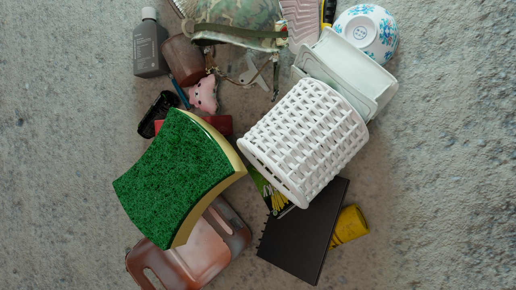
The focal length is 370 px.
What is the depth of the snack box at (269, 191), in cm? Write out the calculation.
Opposite edges: (246, 167), (291, 209)
True size across the view ≈ 14.2 cm
Size in the image = √((291 − 246)² + (209 − 167)²) = 62 px
Depth = focal length × true size / size in the image = 370 × 14.2 / 62 = 84.7 cm
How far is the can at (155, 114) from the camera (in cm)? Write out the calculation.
Opposite edges: (174, 92), (141, 136)
True size across the view ≈ 14.3 cm
Size in the image = √((174 − 141)² + (136 − 92)²) = 55 px
Depth = focal length × true size / size in the image = 370 × 14.3 / 55 = 96.2 cm
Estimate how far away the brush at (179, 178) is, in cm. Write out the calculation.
Opposite edges: (217, 130), (135, 225)
True size across the view ≈ 26.4 cm
Size in the image = √((217 − 135)² + (225 − 130)²) = 125 px
Depth = focal length × true size / size in the image = 370 × 26.4 / 125 = 78.1 cm
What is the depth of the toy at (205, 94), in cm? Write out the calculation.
Opposite edges: (212, 73), (211, 115)
True size across the view ≈ 10.4 cm
Size in the image = √((212 − 211)² + (115 − 73)²) = 42 px
Depth = focal length × true size / size in the image = 370 × 10.4 / 42 = 91.6 cm
